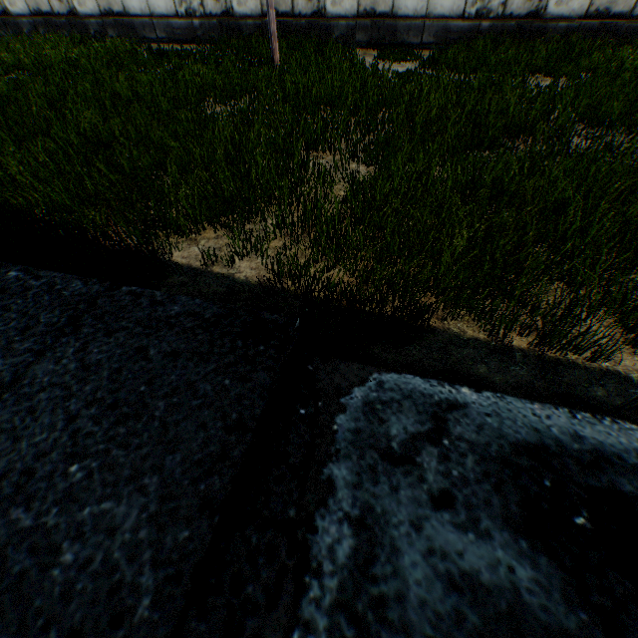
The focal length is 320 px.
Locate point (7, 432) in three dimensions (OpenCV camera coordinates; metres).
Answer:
(-2.04, 0.74, 2.09)

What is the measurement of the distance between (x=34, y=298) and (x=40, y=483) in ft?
5.91

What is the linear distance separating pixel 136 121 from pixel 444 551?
28.1ft

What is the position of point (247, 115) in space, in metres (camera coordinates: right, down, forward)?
(-1.60, -4.58, 7.16)

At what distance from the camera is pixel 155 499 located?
1.81m

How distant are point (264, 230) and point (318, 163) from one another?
1979 millimetres

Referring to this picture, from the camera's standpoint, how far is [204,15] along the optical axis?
1269cm

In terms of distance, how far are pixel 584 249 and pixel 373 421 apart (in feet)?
10.3

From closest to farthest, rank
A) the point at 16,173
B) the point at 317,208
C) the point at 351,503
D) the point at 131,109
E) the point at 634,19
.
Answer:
1. the point at 351,503
2. the point at 317,208
3. the point at 16,173
4. the point at 131,109
5. the point at 634,19

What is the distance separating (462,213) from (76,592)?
465 centimetres

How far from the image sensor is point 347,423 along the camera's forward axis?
7.98ft

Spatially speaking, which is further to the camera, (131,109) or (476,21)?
(476,21)

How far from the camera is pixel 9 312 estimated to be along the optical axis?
279 centimetres

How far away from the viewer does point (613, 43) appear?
977 centimetres

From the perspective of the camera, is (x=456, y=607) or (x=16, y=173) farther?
(x=16, y=173)

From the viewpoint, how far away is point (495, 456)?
226 centimetres

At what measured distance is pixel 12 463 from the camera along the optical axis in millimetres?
1962

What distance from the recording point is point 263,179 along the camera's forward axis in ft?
16.1

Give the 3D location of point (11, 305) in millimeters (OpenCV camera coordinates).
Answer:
(-2740, -120, 2842)

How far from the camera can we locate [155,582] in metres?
1.57

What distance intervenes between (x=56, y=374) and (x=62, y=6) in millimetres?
20097

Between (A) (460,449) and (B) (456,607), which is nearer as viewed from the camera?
(B) (456,607)

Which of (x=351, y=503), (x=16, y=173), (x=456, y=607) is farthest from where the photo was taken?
(x=16, y=173)
